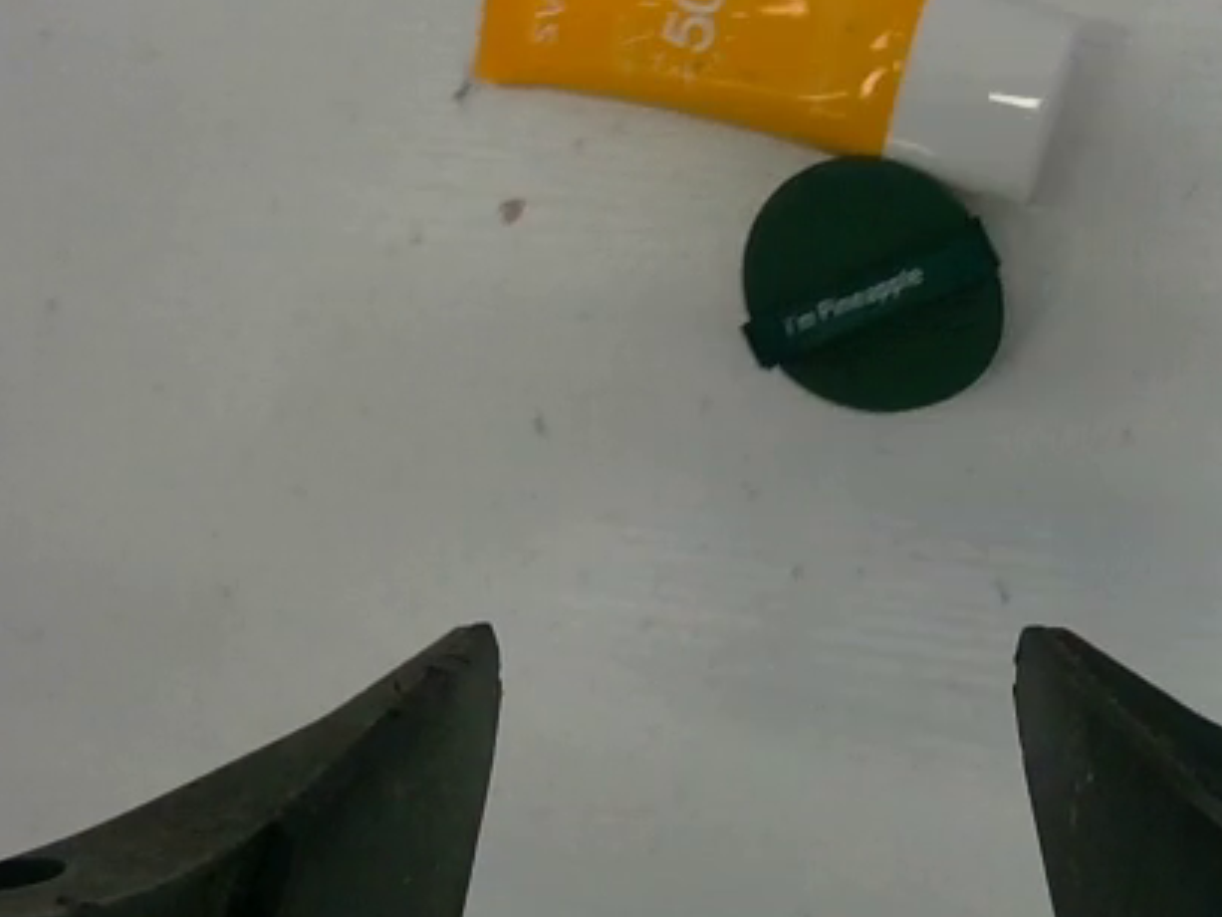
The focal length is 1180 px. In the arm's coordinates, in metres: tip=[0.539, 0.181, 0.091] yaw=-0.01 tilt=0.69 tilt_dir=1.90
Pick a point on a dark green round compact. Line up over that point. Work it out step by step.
Dark green round compact: pixel (876, 288)
Where the gripper would land: (883, 493)
Gap right in the picture: about 0.002 m
Gap up in the picture: about 0.043 m
Picture right, in the arm's axes = (cos(yaw), sin(yaw)) = (cos(-0.01), sin(-0.01)) = (1.000, -0.010)
Picture up, in the arm's axes = (-sin(yaw), cos(yaw)) = (0.010, 1.000)
Move = gap right * picture right + gap up * picture up = 0.002 * (1.000, -0.010) + 0.043 * (0.010, 1.000) = (0.002, 0.043) m
Goal = tip + move = (0.539, 0.181) + (0.002, 0.043) = (0.541, 0.224) m
Distance to move = sqrt(0.002^2 + 0.043^2) = 0.043 m
Lined up to begin with (within 0.02 m)? 0.043 >= 0.02, so no
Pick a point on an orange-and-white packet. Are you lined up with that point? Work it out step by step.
Orange-and-white packet: pixel (766, 49)
Where the gripper would land: (883, 493)
Gap right in the picture: about -0.019 m
Gap up in the picture: about 0.086 m
Picture right, in the arm's axes = (cos(yaw), sin(yaw)) = (cos(-0.01), sin(-0.01)) = (1.000, -0.010)
Picture up, in the arm's axes = (-sin(yaw), cos(yaw)) = (0.010, 1.000)
Move = gap right * picture right + gap up * picture up = -0.019 * (1.000, -0.010) + 0.086 * (0.010, 1.000) = (-0.018, 0.086) m
Goal = tip + move = (0.539, 0.181) + (-0.018, 0.086) = (0.521, 0.267) m
Distance to move = sqrt((-0.018)^2 + 0.086^2) = 0.088 m
Lined up (within 0.02 m)? 0.088 >= 0.02, so no
